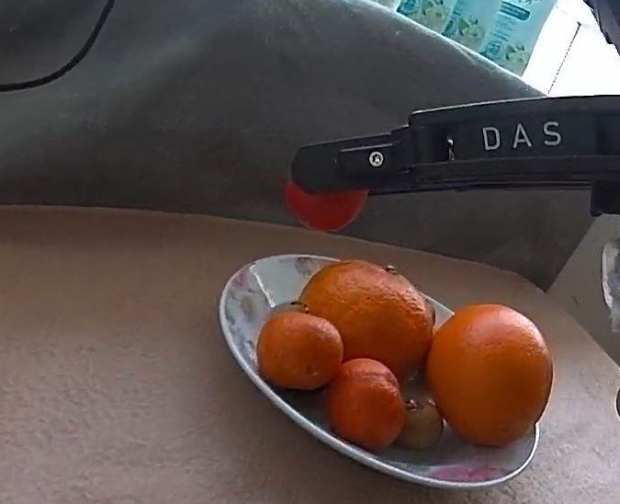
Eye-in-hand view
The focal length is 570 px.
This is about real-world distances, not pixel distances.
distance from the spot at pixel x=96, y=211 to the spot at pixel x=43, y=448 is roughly one hundred eighty-three millimetres
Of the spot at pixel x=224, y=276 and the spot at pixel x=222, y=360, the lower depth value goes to the spot at pixel x=222, y=360.
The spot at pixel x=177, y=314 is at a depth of two hundred ninety-three millimetres.
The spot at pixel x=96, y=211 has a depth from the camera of three hundred thirty-five millimetres.
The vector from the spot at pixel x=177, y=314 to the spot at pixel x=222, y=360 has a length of forty millimetres.
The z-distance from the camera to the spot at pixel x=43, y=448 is one hundred eighty-five millimetres.
